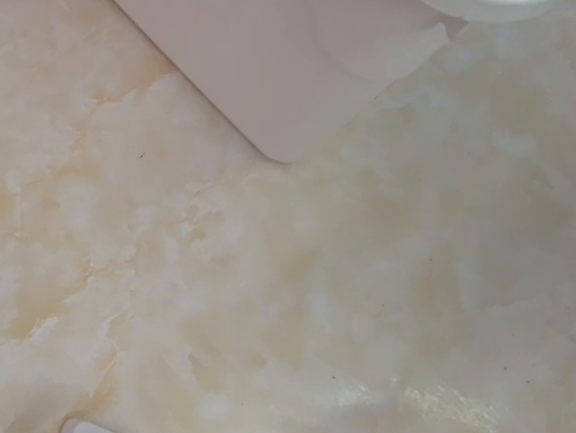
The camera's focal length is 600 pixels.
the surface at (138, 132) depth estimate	33.5 cm.
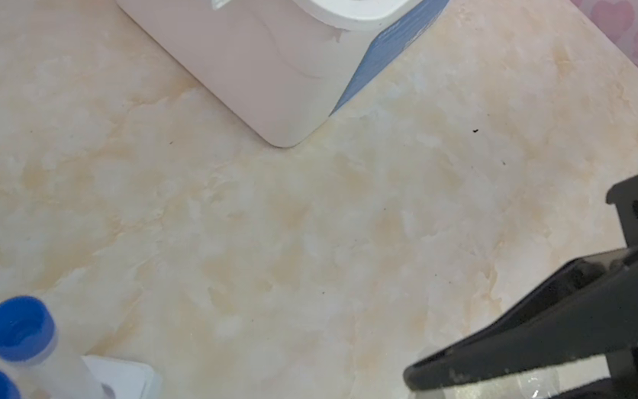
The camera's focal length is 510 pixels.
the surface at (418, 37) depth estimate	52.0 cm.
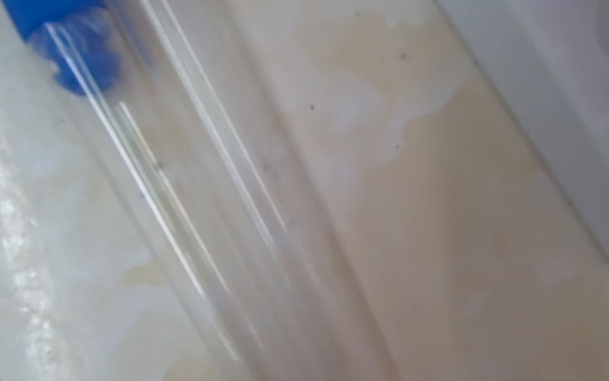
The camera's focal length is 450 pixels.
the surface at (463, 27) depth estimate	9.9 cm.
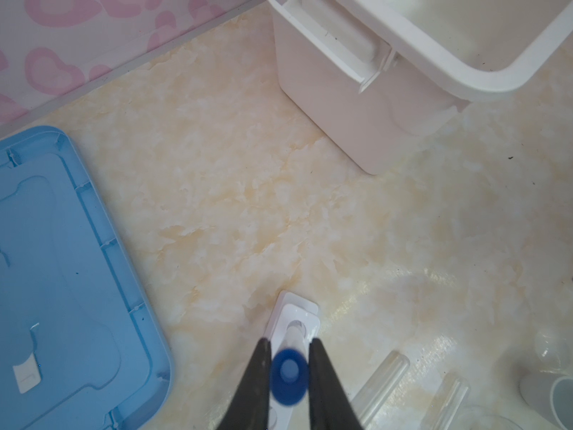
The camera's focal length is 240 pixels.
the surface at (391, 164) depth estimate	27.6 cm.
